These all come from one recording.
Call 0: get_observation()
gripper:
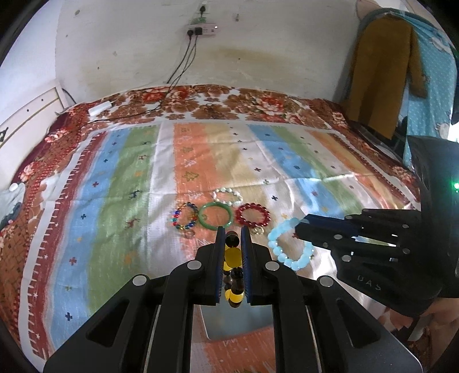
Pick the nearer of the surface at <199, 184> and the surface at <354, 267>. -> the surface at <354, 267>
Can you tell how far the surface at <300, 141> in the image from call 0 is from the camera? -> around 71.7 centimetres
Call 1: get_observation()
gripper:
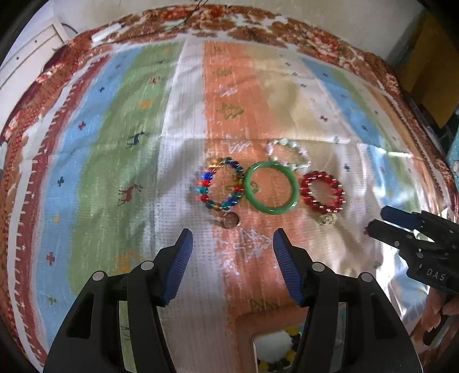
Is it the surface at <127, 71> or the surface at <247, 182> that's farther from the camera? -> the surface at <127, 71>
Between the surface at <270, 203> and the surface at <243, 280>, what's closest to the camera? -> the surface at <243, 280>
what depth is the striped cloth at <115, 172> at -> around 19.2 centimetres
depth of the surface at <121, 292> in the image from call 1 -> around 6.1 centimetres
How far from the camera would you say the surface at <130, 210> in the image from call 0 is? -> around 33.3 centimetres
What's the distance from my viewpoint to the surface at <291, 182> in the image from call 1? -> around 22.9 centimetres
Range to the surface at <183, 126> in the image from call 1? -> around 23.8 centimetres
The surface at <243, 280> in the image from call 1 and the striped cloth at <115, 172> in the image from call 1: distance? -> around 20.3 centimetres
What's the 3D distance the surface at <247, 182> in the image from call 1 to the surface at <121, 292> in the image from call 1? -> around 17.9 centimetres
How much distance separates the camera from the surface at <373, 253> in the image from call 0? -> around 8.6 centimetres
